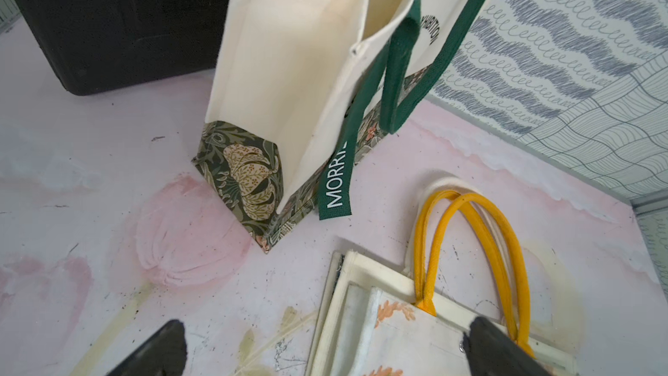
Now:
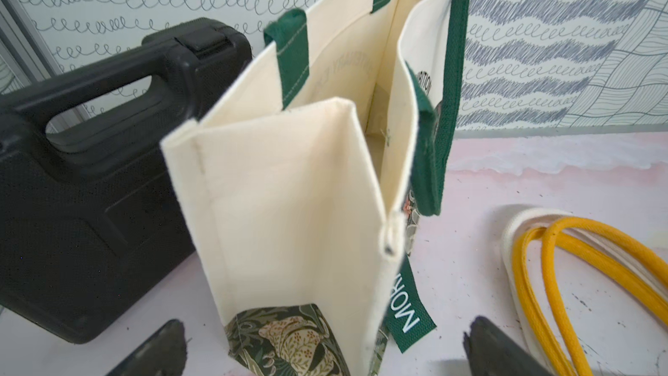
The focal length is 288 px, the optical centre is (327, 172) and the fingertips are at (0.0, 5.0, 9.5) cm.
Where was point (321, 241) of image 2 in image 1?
[303, 86]
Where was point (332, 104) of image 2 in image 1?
out of view
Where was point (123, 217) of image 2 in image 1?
[144, 4]
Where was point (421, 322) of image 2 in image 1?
[342, 206]
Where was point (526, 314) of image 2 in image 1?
[415, 237]
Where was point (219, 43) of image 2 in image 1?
out of view
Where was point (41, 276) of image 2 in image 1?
[65, 11]
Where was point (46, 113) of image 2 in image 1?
out of view
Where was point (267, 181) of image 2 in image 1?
[289, 10]
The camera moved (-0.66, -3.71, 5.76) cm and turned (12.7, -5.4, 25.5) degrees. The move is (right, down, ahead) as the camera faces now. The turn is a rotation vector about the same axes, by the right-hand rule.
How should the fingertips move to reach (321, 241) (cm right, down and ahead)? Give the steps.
Match in image 1: (303, 86)
Lens distortion: small, but non-square pixels can throw off triangulation
Depth by eye ~ 14.6 cm
Right of the camera ~ -0.3 cm
Down from the camera ~ 3.3 cm
From the fingertips = (right, down, depth) - fingertips = (-0.3, 3.3, 14.6) - (0.0, 5.0, 9.5) = (-0.3, -1.7, 5.1) cm
Between the fingers? no
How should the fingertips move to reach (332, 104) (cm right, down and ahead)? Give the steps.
Match in image 1: out of view, so can't triangulate
Depth by eye ~ 9.7 cm
Right of the camera ~ 0.2 cm
Down from the camera ~ -2.1 cm
From the fingertips = (right, down, depth) - fingertips = (0.2, -2.1, 9.7) - (0.0, 5.0, 9.5) = (0.2, -7.1, 0.2) cm
Between the fingers? no
